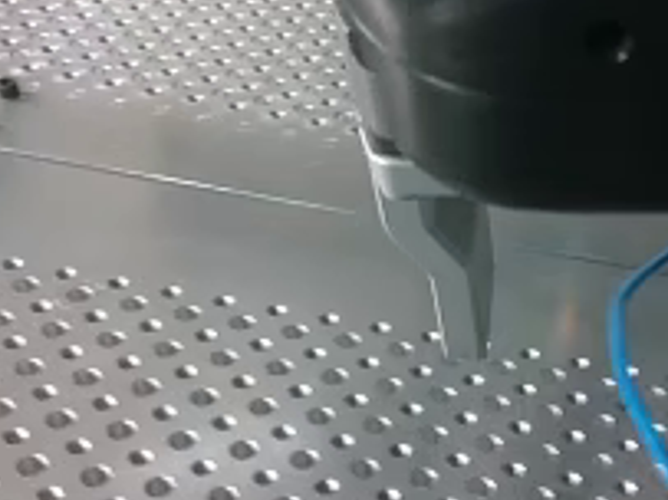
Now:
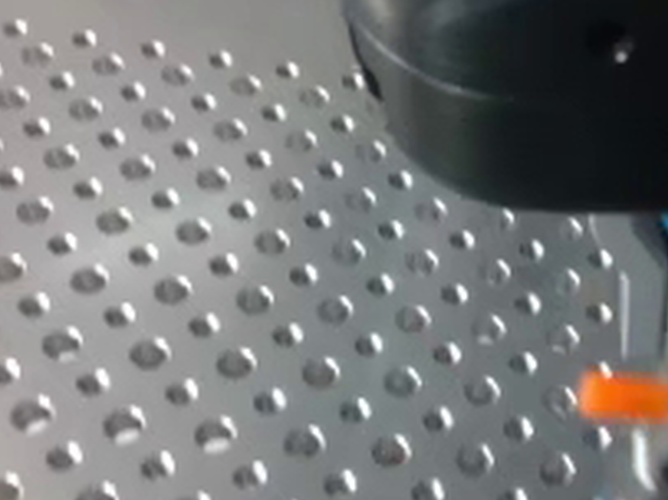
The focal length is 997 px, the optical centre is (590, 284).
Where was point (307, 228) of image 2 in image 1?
[333, 447]
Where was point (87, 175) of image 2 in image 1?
[166, 401]
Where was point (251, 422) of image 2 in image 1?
out of view
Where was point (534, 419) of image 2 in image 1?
out of view
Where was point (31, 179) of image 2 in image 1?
[116, 402]
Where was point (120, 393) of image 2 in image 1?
out of view
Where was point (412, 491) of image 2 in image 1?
out of view
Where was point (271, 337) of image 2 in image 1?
out of view
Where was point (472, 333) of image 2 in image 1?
out of view
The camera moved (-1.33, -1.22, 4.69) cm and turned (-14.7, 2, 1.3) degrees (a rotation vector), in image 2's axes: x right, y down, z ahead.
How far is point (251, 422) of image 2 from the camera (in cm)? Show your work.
Same point in image 1: out of view, so can't triangulate
Depth by eye ≈ 23.7 cm
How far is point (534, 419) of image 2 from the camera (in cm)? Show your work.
Same point in image 1: out of view, so can't triangulate
Depth by eye ≈ 25.1 cm
